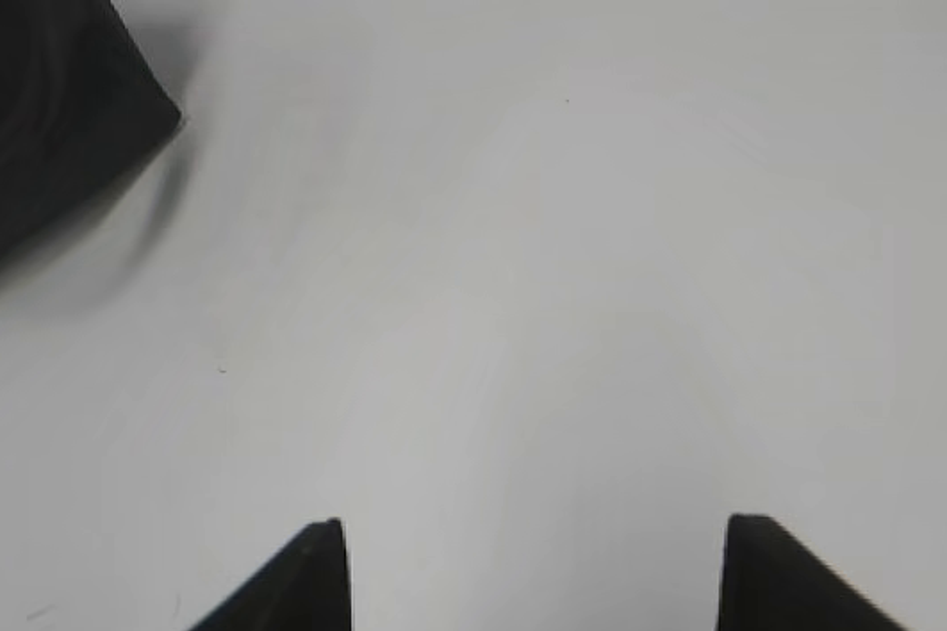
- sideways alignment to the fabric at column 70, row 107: left 8.2 inches
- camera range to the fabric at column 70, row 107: 16.1 inches
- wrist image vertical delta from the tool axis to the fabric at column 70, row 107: up 1.0 inches
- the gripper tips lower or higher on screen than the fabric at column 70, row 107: lower
